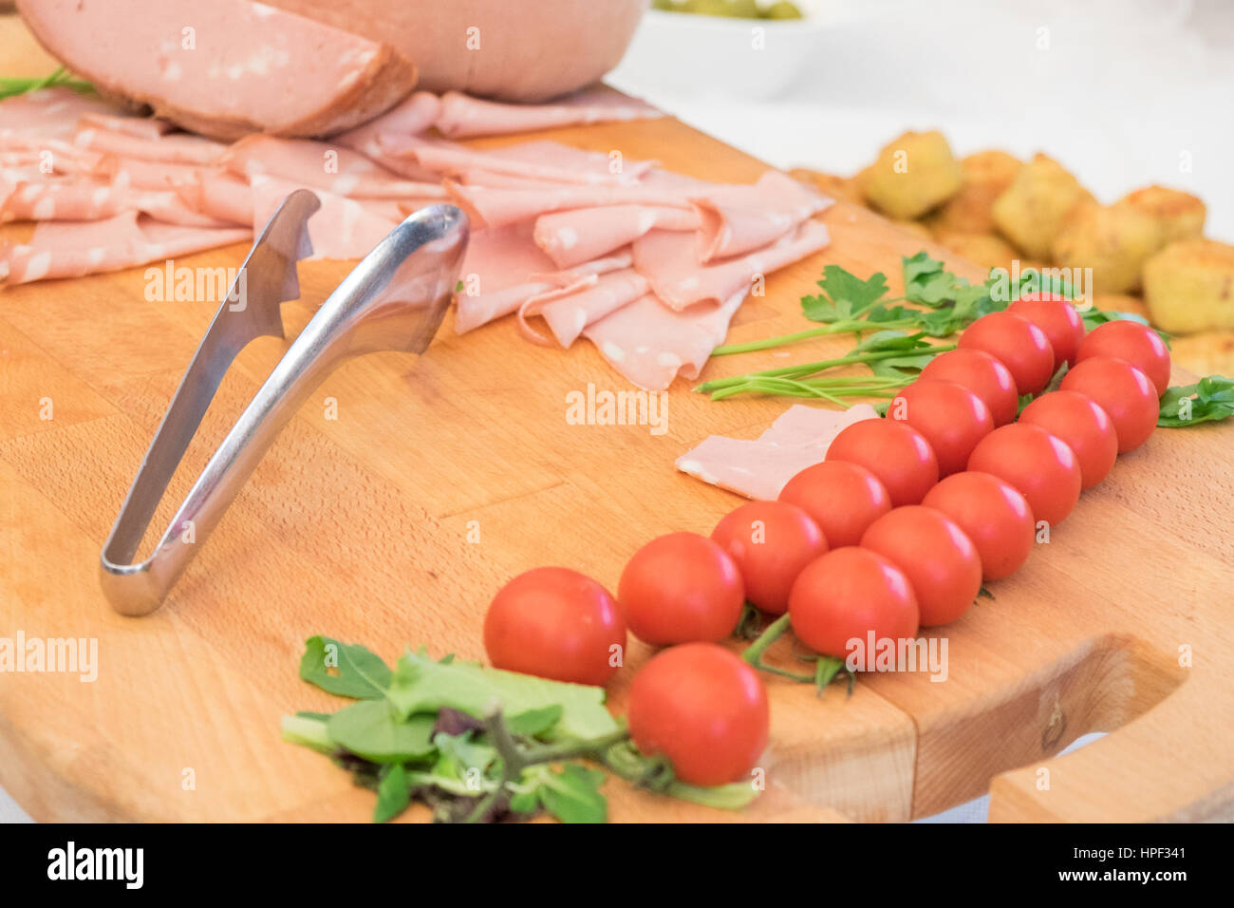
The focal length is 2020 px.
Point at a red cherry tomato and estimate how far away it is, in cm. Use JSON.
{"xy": [555, 627], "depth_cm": 52.2}
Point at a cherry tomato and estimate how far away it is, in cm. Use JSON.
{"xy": [700, 713], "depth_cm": 49.3}
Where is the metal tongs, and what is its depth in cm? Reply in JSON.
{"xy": [322, 345], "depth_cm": 58.6}
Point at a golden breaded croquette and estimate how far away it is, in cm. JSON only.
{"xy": [1107, 245], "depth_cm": 84.8}
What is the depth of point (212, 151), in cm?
77.9
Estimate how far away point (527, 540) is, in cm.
59.2
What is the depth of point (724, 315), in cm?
70.1
